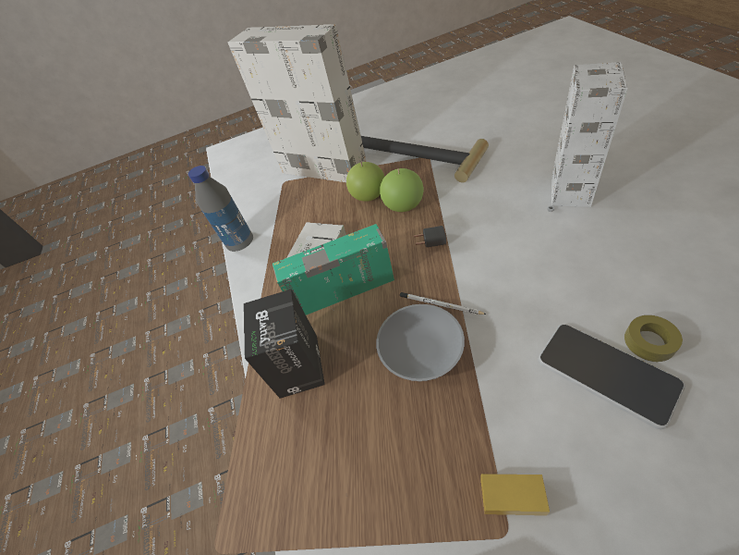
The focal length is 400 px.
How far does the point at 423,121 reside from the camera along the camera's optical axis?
0.931 meters

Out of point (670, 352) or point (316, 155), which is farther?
point (316, 155)

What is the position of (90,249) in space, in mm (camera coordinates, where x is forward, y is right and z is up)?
(2304, -1612, 163)

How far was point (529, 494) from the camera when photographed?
0.405 metres

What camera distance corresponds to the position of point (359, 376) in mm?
547

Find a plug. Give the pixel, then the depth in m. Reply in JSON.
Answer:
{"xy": [432, 237], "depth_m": 0.659}

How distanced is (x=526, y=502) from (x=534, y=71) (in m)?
0.969

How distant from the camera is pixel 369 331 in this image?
590mm

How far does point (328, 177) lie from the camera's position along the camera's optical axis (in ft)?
2.771

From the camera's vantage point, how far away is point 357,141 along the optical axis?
2.618ft

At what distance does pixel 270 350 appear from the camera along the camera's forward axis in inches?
18.12

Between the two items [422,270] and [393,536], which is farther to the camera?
[422,270]

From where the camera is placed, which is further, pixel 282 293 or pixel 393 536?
pixel 282 293

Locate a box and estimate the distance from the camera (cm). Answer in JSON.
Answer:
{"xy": [336, 269], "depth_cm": 58.2}

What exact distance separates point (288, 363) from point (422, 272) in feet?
0.875

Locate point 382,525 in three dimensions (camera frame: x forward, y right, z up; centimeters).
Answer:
(43.0, 1.4, -26.8)

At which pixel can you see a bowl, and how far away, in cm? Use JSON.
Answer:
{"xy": [420, 342], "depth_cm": 55.8}

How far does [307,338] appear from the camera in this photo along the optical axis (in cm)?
52.1

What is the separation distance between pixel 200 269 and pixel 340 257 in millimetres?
1663

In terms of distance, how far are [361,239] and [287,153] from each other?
14.46 inches

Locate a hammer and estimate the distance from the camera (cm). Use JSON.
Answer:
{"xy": [433, 154], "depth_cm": 80.9}
